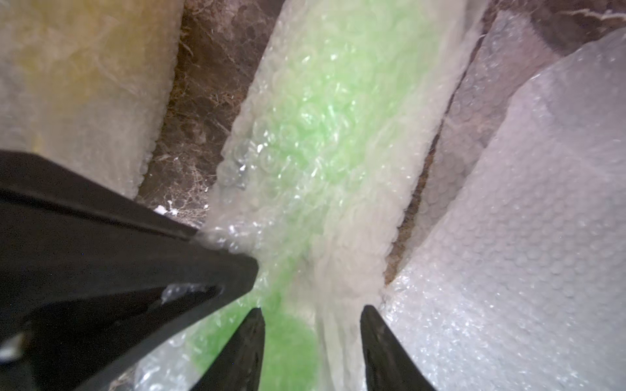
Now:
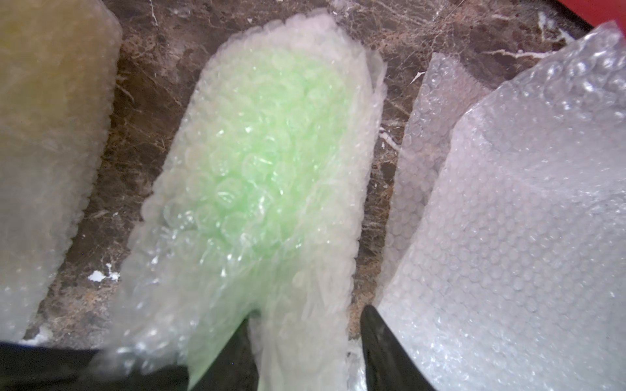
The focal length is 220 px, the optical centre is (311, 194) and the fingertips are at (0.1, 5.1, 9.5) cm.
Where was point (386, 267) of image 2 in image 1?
[417, 233]
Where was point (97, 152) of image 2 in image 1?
[164, 100]
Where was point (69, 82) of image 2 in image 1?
[146, 33]
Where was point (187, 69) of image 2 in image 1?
[241, 26]
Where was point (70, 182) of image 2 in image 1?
[144, 125]
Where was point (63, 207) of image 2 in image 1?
[138, 146]
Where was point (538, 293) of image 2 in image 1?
[578, 280]
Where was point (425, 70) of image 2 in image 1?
[487, 31]
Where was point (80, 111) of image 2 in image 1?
[153, 61]
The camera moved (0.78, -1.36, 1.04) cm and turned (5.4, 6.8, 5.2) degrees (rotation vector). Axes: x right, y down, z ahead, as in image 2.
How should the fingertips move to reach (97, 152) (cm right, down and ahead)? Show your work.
Same point in image 1: (164, 100)
Lens distortion: small
Corrected for the turn = (164, 100) rotated by (-5.4, -6.8, -5.2) degrees = (121, 132)
Disparity in x = 121 - 97 = 24 px
Pixels from centre = 121 - 311 = -190 px
Depth = (focal length * move right - pixels from centre * move ahead) / disparity = (220 * 0.78 - (-190) * 1.04) / 24 = (171.6 - (-197.6)) / 24 = 369.2 / 24 = 15.4 cm
Right of the camera = (x - centre x) * depth / focal length = (97 - 311) * 15.4 / 220 = -15.0 cm
Down from the camera = (y - centre y) * depth / focal length = (152 - 194) * 15.4 / 220 = -2.9 cm
From the fingertips = (right, down, depth) - fingertips = (-15.0, -2.9, 15.4) - (0.1, 5.1, 9.5) = (-15.1, -8.0, 5.9) cm
Would closing now pinch that exact spot? no
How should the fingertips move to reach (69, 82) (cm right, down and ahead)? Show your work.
Same point in image 1: (146, 33)
Lens distortion: small
Corrected for the turn = (146, 33) rotated by (-5.4, -6.8, -5.2) degrees = (99, 65)
Disparity in x = 99 - 69 = 30 px
Pixels from centre = 99 - 311 = -212 px
Depth = (focal length * move right - pixels from centre * move ahead) / disparity = (220 * 0.78 - (-212) * 1.04) / 30 = (171.6 - (-220.48)) / 30 = 392.08 / 30 = 13.1 cm
Right of the camera ~ -14.5 cm
Down from the camera ~ -6.2 cm
From the fingertips = (right, down, depth) - fingertips = (-14.5, -6.2, 13.1) - (0.1, 5.1, 9.5) = (-14.6, -11.3, 3.6) cm
Would closing now pinch that exact spot? no
